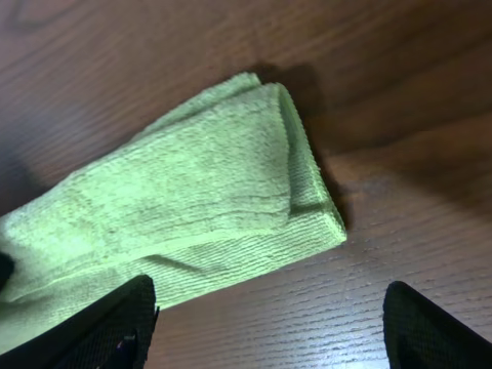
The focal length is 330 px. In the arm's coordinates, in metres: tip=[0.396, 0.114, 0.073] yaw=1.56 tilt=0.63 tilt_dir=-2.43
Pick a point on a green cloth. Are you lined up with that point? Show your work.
Green cloth: at (200, 209)
Spot straight below the gripper: (340, 256)
Error right in the picture ≈ -0.069 m
Error up in the picture ≈ 0.022 m
Picture right, in the arm's axes = (cos(yaw), sin(yaw)) = (cos(1.56), sin(1.56)) = (0.011, 1.000)
Picture up, in the arm's axes = (-sin(yaw), cos(yaw)) = (-1.000, 0.011)
Move = error right × picture right + error up × picture up = -0.069 × (0.011, 1.000) + 0.022 × (-1.000, 0.011) = (-0.023, -0.069) m
New position = tip + move = (0.396, 0.114) + (-0.023, -0.069) = (0.373, 0.045) m
Distance to move = √((-0.023)² + (-0.069)²) = 0.073 m
Lined up (within 0.02 m)? 0.073 ≥ 0.02, so no
